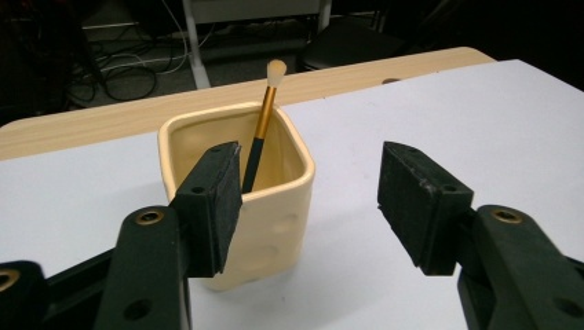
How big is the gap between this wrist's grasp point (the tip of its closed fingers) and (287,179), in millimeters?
110

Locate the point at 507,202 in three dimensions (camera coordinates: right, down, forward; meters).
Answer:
(0.220, 0.039, 0.302)

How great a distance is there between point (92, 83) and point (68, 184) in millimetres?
1597

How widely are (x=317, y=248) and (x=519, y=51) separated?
1241mm

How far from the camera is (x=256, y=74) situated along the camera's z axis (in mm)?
1712

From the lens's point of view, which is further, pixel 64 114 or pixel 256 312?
pixel 64 114

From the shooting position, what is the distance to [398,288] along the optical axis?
23.4 cm

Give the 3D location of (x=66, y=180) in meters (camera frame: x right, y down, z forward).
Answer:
(-0.221, 0.016, 0.292)

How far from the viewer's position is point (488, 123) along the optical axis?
396 millimetres

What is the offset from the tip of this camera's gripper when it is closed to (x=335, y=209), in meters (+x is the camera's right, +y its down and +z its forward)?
(0.032, 0.035, 0.170)

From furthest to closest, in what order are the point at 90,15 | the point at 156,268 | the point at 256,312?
the point at 90,15, the point at 256,312, the point at 156,268

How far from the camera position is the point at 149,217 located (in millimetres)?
74

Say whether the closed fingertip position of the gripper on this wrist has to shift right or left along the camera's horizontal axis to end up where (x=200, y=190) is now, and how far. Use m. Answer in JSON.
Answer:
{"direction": "left", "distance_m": 0.034}

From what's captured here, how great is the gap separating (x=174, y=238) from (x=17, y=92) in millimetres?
1617

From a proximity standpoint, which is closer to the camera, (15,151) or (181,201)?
(181,201)

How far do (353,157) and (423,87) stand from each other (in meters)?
0.200

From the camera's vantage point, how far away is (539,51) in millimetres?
999

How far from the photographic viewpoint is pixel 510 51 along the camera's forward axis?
1.107 metres

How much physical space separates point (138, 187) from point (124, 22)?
206.8 cm

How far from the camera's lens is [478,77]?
1.576ft

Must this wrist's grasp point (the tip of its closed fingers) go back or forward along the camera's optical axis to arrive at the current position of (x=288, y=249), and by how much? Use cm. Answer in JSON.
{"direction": "forward", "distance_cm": 9.4}

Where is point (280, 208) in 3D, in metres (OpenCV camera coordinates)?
(-0.006, 0.024, 0.167)

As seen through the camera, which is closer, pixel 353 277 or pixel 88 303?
pixel 88 303

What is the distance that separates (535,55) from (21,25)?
6.870ft

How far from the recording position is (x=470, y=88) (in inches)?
17.86

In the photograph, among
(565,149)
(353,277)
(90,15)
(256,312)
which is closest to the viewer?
(256,312)

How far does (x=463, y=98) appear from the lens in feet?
1.423
